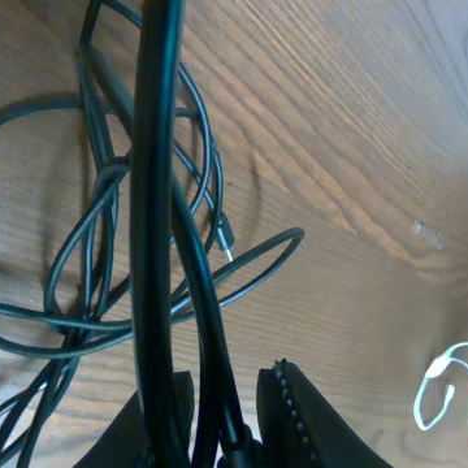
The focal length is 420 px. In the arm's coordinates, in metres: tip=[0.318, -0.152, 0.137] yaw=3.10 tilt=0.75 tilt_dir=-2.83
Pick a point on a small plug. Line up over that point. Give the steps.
Small plug: at (224, 228)
Going straight down, the gripper lands at: (20, 253)
Error right in the picture: about 0.124 m
Error up in the picture: about -0.002 m
Picture right, in the arm's axes = (cos(yaw), sin(yaw)) = (cos(3.10), sin(3.10)) = (-0.999, 0.042)
Picture up, in the arm's axes = (-sin(yaw), cos(yaw)) = (-0.042, -0.999)
Move = error right * picture right + error up * picture up = 0.124 * (-0.999, 0.042) + (-0.002) * (-0.042, -0.999) = (-0.124, 0.007) m
New position = tip + move = (0.318, -0.152) + (-0.124, 0.007) = (0.194, -0.145) m
Length of the move = sqrt((-0.124)^2 + 0.007^2) = 0.124 m
Lined up before moving (within 0.02 m)? 0.124 >= 0.02, so no
